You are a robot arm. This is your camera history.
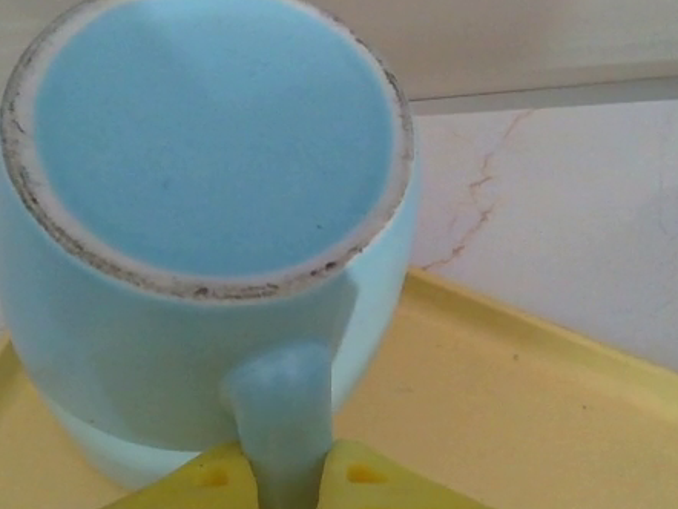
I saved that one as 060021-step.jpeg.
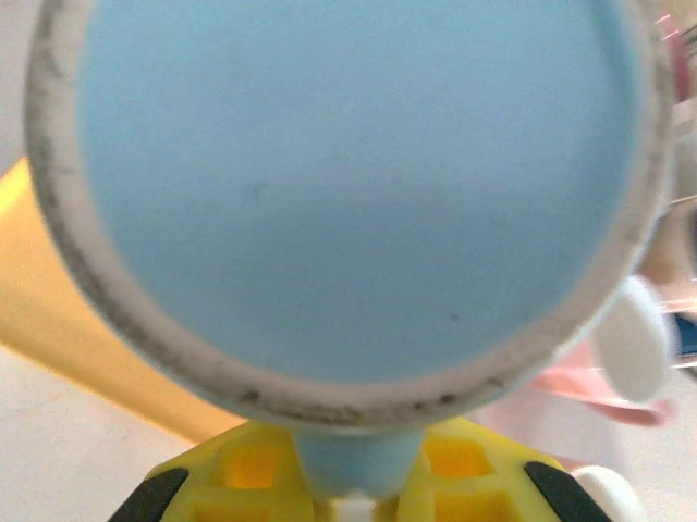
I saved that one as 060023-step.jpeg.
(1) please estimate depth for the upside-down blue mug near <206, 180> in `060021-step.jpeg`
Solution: 0.08 m.
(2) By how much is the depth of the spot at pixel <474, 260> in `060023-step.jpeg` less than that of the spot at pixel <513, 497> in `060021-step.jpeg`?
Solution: 0.12 m.
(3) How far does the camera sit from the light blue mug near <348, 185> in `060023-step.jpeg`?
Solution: 0.05 m.
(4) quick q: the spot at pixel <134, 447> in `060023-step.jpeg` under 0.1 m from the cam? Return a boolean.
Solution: False
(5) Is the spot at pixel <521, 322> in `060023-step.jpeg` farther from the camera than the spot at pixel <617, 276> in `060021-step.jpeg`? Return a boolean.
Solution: False
